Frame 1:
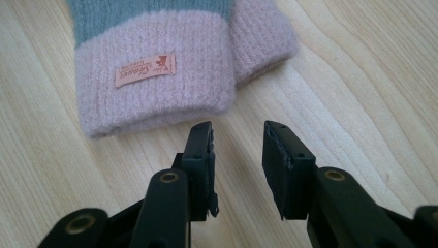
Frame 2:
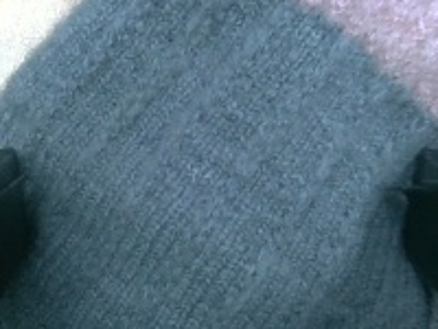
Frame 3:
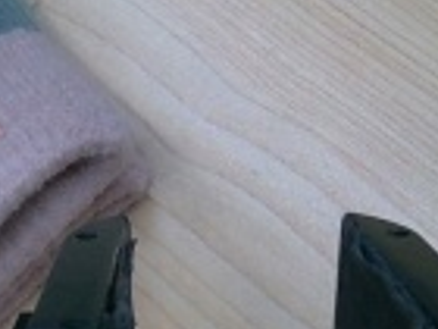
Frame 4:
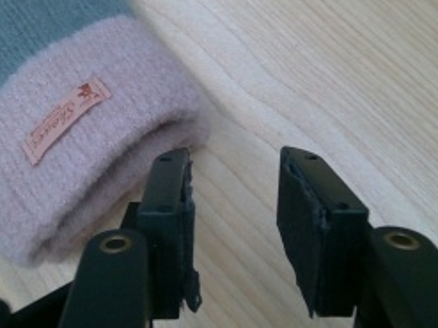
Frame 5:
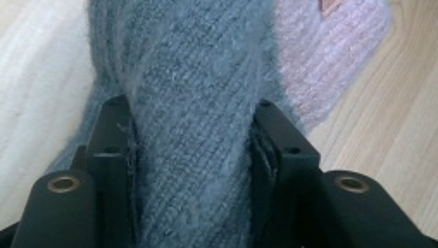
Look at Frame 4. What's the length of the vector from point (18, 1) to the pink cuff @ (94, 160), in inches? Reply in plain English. Around 3.6 in.
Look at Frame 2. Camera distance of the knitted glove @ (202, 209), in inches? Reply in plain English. I'd say 3.4 in.
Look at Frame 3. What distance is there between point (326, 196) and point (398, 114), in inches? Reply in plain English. Somewhere around 1.3 in.
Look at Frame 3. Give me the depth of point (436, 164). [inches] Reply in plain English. I'd estimate 7.7 in.
